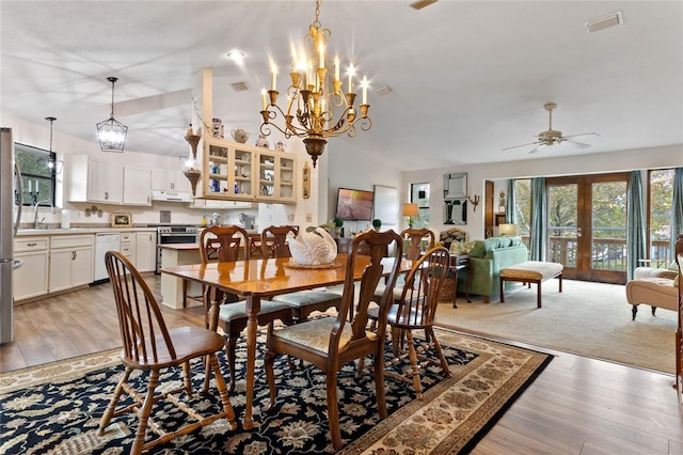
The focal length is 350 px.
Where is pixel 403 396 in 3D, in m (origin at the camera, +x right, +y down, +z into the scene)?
(0.39, 1.07, 2.22)

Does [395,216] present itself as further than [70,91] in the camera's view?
Yes

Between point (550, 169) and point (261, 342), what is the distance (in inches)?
255

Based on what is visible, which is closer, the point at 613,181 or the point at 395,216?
the point at 613,181

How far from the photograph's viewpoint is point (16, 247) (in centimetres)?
411

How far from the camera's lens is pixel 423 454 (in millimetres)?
1661

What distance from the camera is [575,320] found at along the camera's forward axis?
4059mm

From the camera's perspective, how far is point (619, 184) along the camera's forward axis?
22.1 ft

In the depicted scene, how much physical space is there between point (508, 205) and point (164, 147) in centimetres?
757

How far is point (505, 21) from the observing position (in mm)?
3146

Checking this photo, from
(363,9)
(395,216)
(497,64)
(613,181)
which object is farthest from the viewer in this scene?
(395,216)

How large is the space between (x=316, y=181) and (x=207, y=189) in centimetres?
157

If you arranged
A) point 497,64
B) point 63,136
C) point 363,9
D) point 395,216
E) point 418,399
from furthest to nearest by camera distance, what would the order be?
point 395,216 → point 63,136 → point 497,64 → point 363,9 → point 418,399

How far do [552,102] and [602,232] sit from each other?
375 centimetres

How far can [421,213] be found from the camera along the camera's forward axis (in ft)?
29.0

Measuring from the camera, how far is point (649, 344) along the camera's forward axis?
3.25 m

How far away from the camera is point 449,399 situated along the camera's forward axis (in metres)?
2.19

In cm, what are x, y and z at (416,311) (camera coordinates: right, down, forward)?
(48, 54, 226)

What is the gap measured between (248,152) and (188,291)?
6.62ft

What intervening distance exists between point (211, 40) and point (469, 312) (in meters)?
4.20

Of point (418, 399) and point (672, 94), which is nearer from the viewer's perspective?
point (418, 399)

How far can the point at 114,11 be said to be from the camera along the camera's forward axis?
275cm

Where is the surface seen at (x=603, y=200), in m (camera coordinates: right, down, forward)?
(5.16, -0.54, 6.92)
